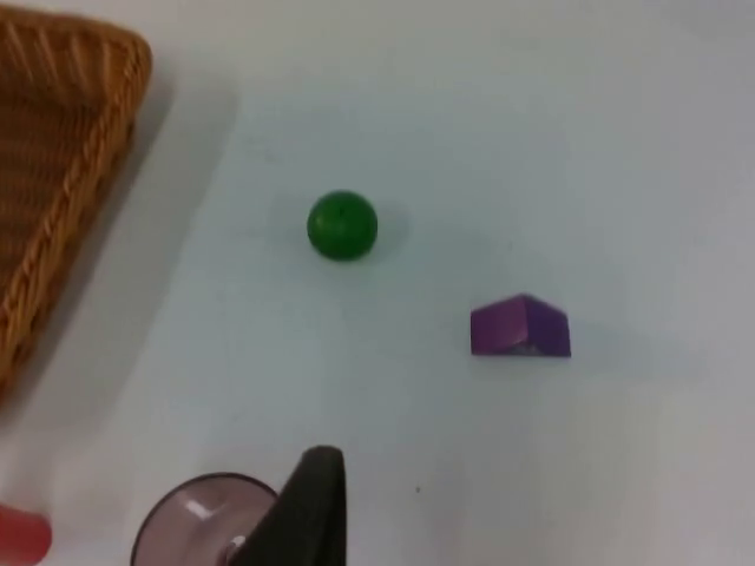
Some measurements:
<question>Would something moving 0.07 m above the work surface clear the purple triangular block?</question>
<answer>yes</answer>
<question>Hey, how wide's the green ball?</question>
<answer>0.043 m</answer>
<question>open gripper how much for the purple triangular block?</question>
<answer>0.034 m</answer>
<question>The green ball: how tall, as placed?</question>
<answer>0.039 m</answer>
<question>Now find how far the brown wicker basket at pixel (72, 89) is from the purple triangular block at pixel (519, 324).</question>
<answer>0.342 m</answer>
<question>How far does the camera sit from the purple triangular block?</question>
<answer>0.409 m</answer>
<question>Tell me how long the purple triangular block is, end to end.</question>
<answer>0.058 m</answer>
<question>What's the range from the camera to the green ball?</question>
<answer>0.437 m</answer>
